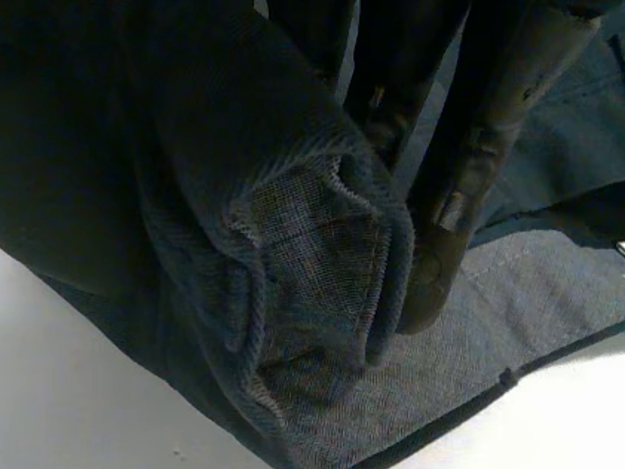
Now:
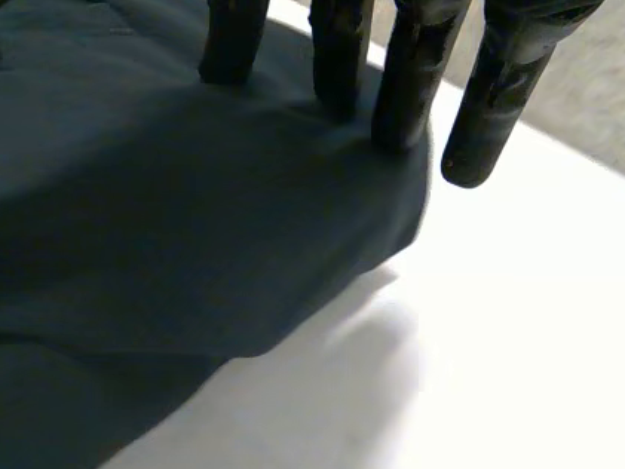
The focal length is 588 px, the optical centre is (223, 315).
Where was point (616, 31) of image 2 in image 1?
out of view
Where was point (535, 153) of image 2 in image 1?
out of view
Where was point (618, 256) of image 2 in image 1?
out of view
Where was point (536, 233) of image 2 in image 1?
out of view
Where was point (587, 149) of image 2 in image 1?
out of view
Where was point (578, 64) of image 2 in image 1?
out of view
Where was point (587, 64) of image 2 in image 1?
out of view
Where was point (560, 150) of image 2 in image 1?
out of view
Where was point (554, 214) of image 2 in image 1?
out of view
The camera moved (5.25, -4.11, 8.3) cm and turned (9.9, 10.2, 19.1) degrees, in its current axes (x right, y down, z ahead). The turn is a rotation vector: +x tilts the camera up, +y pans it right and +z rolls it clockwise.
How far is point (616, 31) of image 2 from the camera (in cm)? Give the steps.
In image 1: out of view, so can't triangulate
Depth ≈ 51.0 cm
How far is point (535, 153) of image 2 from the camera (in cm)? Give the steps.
In image 1: out of view, so can't triangulate
Depth ≈ 52.9 cm
